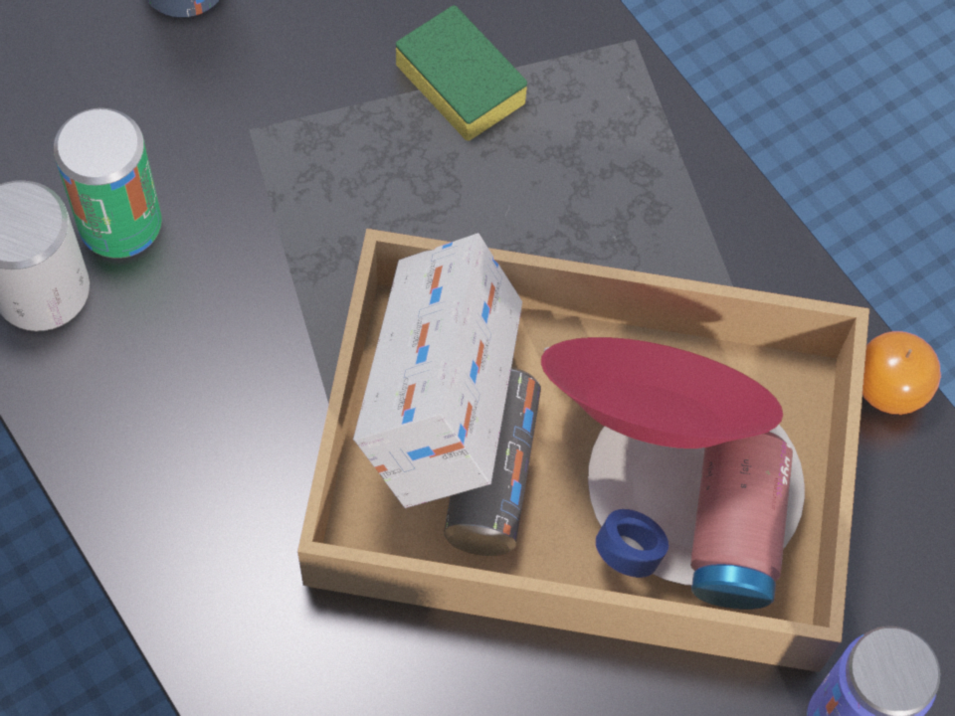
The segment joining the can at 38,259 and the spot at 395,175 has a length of 0.3 m.
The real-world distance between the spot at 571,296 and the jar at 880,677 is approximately 0.4 m.
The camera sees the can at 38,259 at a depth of 1.4 m.
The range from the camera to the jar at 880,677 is 1.2 m.
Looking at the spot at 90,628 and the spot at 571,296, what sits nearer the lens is the spot at 571,296.
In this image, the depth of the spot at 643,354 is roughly 1.4 m.
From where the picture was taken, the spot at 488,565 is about 1.4 m away.
